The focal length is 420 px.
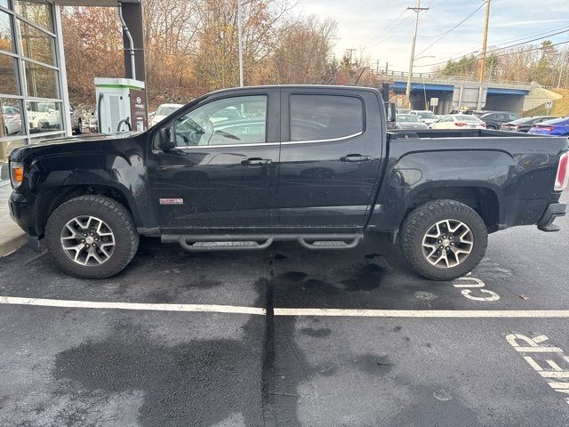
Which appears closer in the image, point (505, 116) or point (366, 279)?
point (366, 279)

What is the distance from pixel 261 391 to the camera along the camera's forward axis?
2.67 m

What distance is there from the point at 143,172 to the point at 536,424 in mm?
3685

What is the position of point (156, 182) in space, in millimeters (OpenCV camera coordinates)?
(-1257, -302, 4133)

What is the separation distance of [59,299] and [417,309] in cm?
334

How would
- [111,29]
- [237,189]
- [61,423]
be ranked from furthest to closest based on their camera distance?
[111,29] > [237,189] > [61,423]

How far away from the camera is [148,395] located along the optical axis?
2.63m

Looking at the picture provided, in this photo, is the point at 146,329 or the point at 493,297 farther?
the point at 493,297

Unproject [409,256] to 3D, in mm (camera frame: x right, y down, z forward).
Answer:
(1311, 453, 4402)

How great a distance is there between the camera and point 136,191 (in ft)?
13.5

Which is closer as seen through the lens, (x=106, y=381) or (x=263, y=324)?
(x=106, y=381)

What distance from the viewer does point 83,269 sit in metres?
4.26

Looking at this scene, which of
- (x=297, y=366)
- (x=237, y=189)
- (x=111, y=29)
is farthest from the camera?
(x=111, y=29)

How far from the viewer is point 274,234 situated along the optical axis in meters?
4.38

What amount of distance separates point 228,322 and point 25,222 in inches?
94.0

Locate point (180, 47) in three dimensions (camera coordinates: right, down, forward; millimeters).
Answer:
(-9027, -14451, 36562)

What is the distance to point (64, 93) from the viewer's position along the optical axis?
39.1 feet

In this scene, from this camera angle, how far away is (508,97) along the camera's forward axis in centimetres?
7556

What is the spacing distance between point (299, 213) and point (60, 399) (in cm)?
257

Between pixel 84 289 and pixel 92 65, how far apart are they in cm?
3309

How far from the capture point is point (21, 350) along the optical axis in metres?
3.10

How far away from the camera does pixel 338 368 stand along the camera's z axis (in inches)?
117

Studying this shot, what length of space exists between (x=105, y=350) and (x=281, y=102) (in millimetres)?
2707
